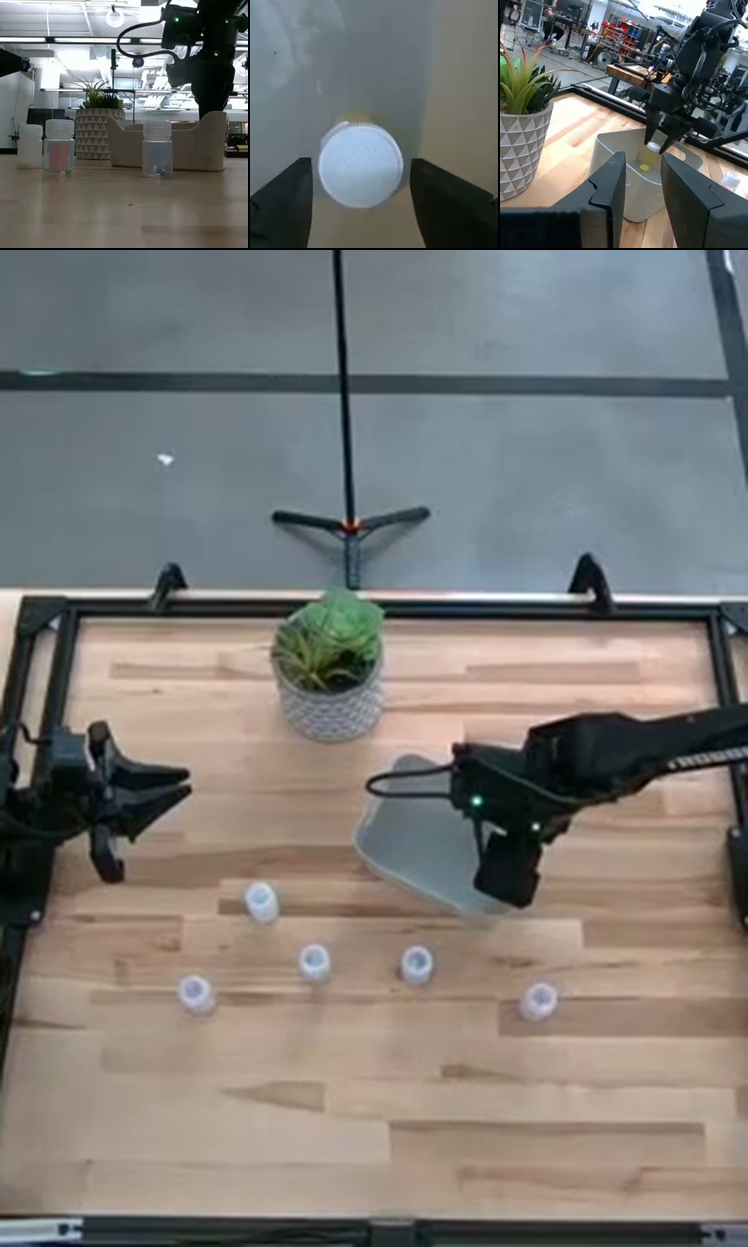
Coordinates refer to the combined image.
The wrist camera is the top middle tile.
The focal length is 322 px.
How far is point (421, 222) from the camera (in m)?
0.10
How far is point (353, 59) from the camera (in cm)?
15.9
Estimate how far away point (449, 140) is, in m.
0.16
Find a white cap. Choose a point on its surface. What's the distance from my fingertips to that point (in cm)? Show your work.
Where the fingertips would meet: pixel (366, 170), depth: about 10.9 cm
White cap: pixel (359, 164), depth: about 10.4 cm
Ahead = object depth - fingertip depth = 10.4 - 10.9 = -0.5 cm
Right of the fingertips: about -0.2 cm
Down from the fingertips: about -0.3 cm
Total distance = sqrt(ahead^2 + right^2 + down^2) = sqrt((-0.5)^2 + (-0.2)^2 + (-0.3)^2) = 0.6 cm
